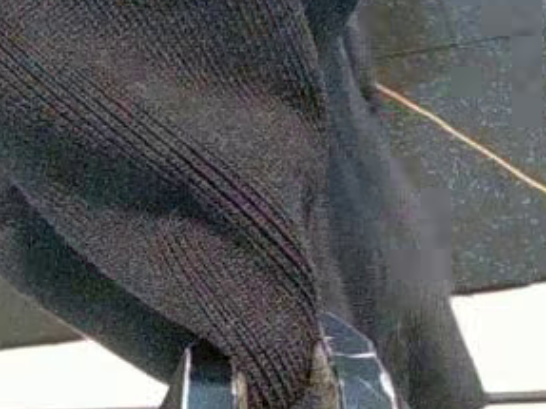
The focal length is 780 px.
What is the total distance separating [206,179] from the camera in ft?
0.30

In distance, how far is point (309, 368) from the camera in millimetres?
85

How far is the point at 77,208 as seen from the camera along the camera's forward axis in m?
0.10

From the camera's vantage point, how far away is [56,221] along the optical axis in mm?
100

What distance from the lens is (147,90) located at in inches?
3.76

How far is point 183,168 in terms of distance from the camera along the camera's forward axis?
92mm

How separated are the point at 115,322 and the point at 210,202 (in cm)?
3.3

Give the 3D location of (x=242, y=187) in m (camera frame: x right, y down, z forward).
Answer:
(-0.004, -0.002, 0.092)

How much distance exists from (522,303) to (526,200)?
14.9cm

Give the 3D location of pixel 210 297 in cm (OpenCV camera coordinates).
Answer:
(-0.7, 1.1, 8.8)

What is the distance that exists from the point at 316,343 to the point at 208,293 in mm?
13

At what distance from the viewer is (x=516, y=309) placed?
0.95m

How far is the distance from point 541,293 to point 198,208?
0.93 meters

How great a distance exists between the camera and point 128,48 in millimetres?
96

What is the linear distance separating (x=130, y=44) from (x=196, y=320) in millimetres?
35

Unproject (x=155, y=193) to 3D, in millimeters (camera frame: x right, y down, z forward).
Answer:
(-14, -1, 94)

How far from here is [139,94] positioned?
95 mm
